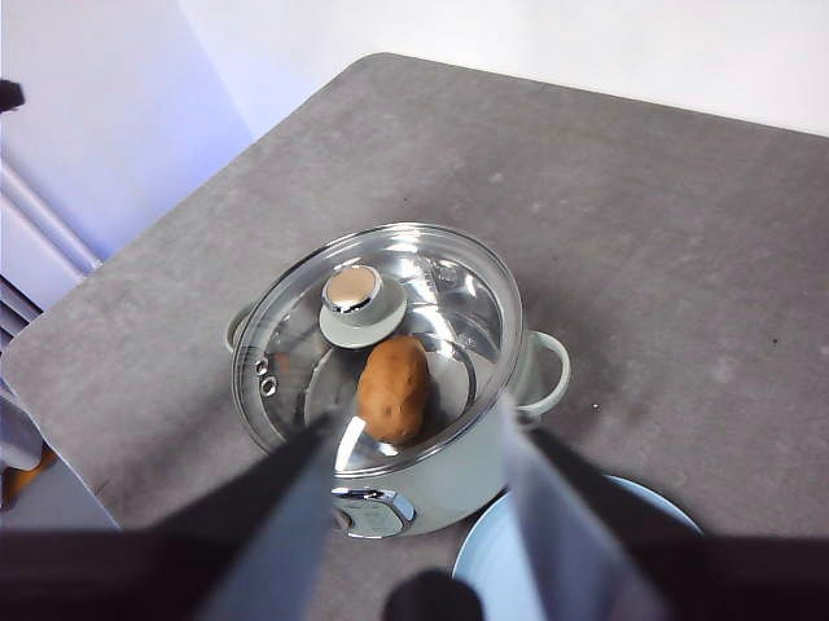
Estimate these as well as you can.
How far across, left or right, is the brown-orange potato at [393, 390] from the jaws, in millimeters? 25 left
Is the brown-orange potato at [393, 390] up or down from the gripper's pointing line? down
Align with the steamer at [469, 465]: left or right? right
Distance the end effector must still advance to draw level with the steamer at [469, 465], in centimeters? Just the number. 23.7
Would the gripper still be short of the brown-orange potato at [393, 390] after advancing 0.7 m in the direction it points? No
